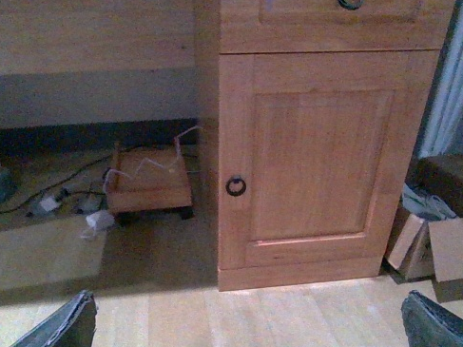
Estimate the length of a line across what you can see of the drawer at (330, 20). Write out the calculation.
Real size ≈ 40.5 cm
Endpoints: (221, 20), (449, 20)
Apparent size = 449 − 221 = 228 px
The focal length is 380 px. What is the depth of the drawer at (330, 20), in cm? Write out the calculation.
Distance = focal length × real size / apparent size = 380 × 40.5 / 228 = 67.5 cm
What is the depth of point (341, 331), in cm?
82.0
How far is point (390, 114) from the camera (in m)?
0.741
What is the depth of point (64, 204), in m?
1.326
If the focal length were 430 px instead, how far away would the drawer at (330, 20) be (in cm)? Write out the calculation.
Distance = focal length × real size / apparent size = 430 × 40.5 / 228 = 76.4 cm
